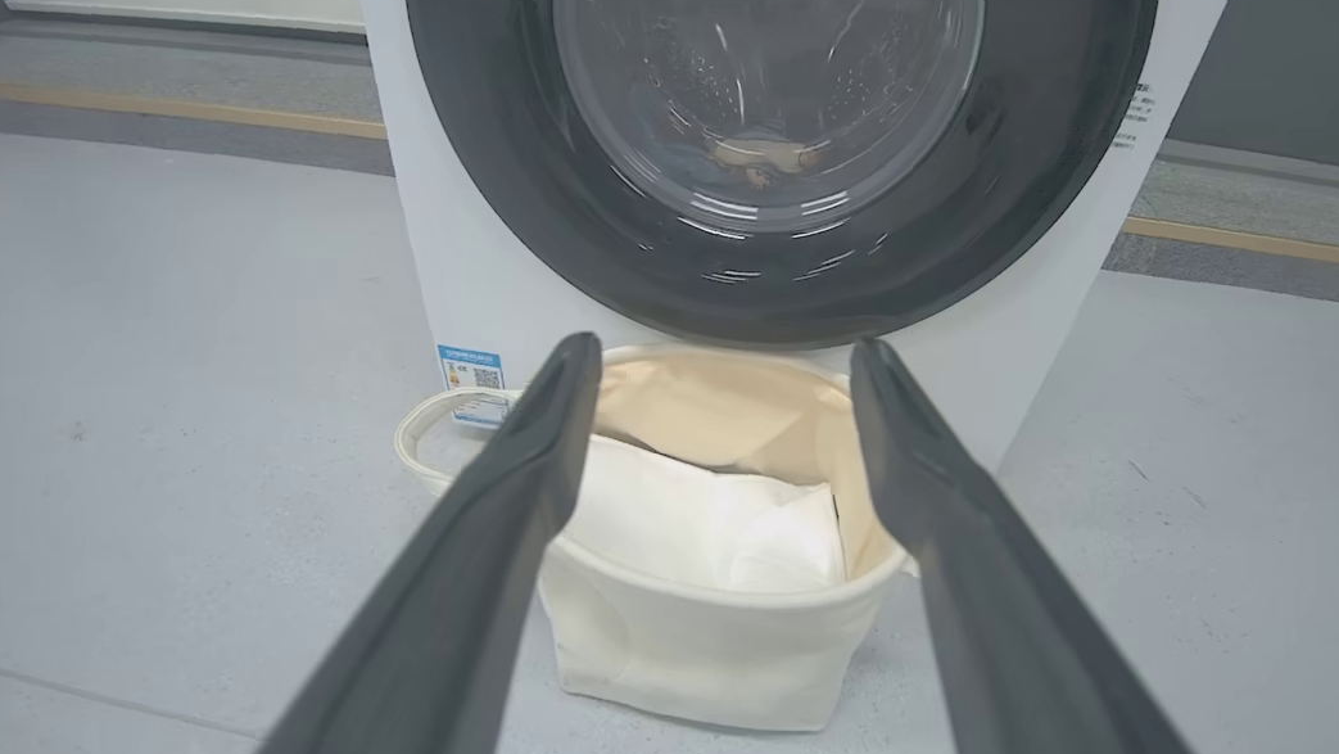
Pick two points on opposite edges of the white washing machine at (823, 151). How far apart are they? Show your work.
Physical size ≈ 59.4 cm
Opposite edges: (392, 151), (1156, 151)
Apparent size = 1156 - 392 = 764 px
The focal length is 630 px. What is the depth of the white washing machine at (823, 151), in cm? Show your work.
Distance from the camera = focal length · physical size / apparent size = 630 · 59.4 / 764 = 49.0 cm
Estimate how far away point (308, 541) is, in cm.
59.6
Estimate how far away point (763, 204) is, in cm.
53.4
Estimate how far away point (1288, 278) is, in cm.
118.7
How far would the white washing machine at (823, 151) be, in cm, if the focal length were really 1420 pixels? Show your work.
Distance from the camera = focal length · physical size / apparent size = 1420 · 59.4 / 764 = 110.4 cm
